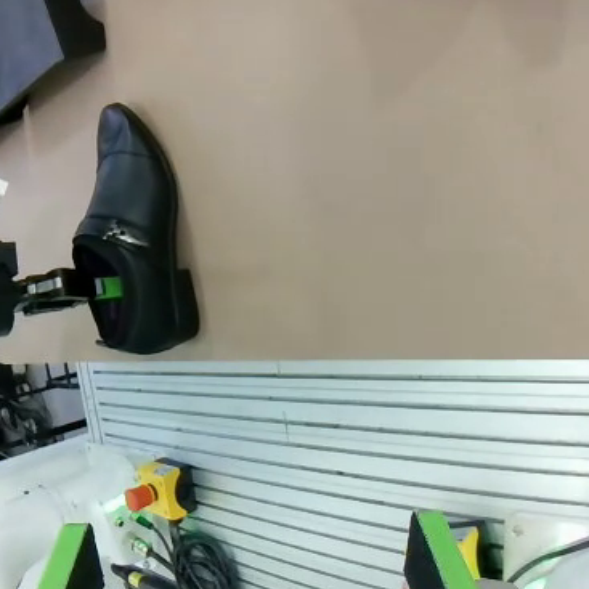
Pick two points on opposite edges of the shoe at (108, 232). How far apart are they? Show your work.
Physical size ≈ 10.7 cm
Opposite edges: (72, 239), (175, 221)
Apparent size = √((175 − 72)² + (239 − 221)²) = 105 px
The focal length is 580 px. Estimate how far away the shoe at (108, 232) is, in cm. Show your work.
Depth = focal length × physical size / apparent size = 580 × 10.7 / 105 = 59.1 cm
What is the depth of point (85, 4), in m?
0.60
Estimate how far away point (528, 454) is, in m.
0.51
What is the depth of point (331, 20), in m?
0.41
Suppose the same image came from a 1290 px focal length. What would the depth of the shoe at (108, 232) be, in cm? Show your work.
Depth = focal length × physical size / apparent size = 1290 × 10.7 / 105 = 131.5 cm
